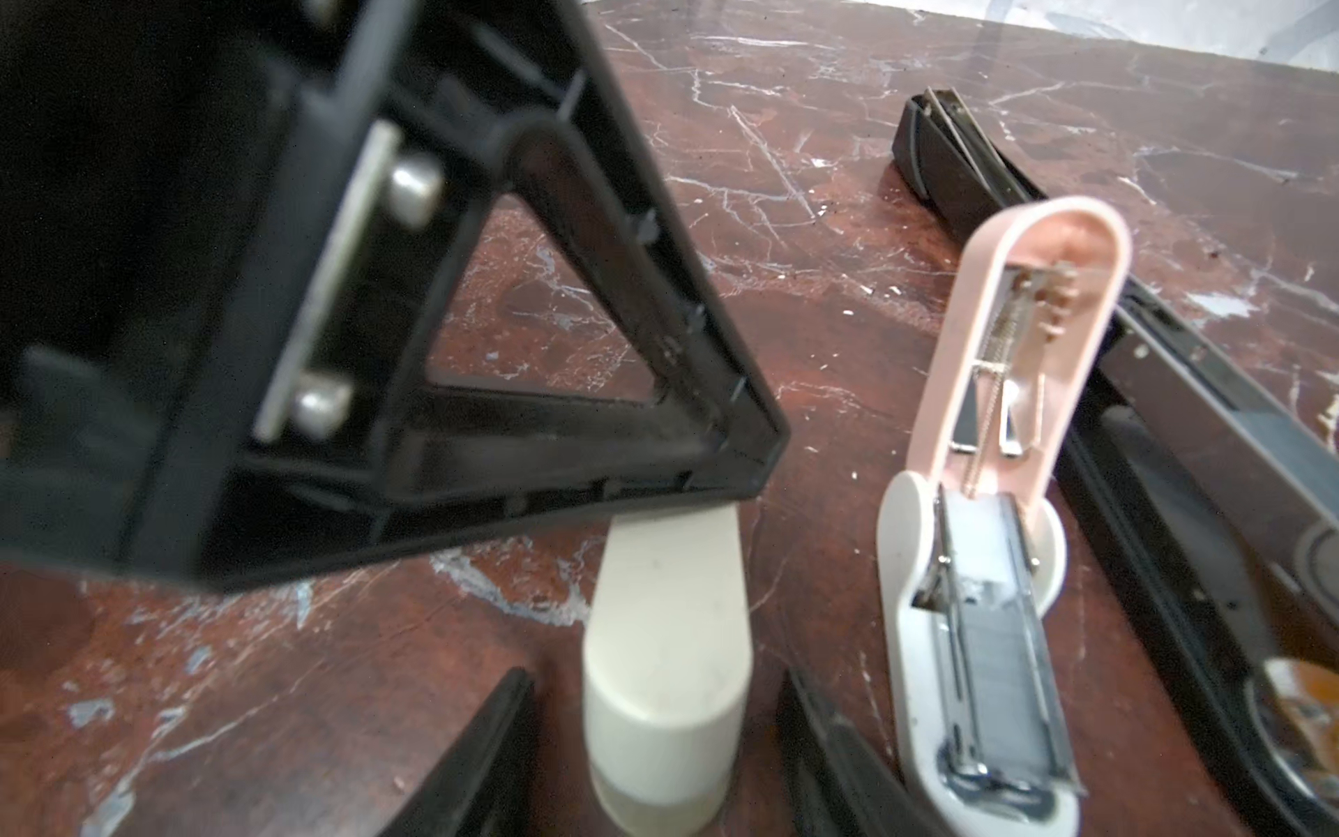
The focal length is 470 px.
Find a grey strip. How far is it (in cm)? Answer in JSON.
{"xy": [1003, 653], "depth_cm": 8.8}
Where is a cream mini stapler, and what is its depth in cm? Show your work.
Location: (667, 637)
Endpoints: (582, 670), (752, 670)
Size in the image = 752 - 582 = 170 px
Physical size ~ 2.4 cm
Distance = focal length * physical size / size in the image = 470 * 2.4 / 170 = 6.6 cm
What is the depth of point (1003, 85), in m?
0.332
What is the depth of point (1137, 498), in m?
0.119
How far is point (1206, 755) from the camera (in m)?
0.092
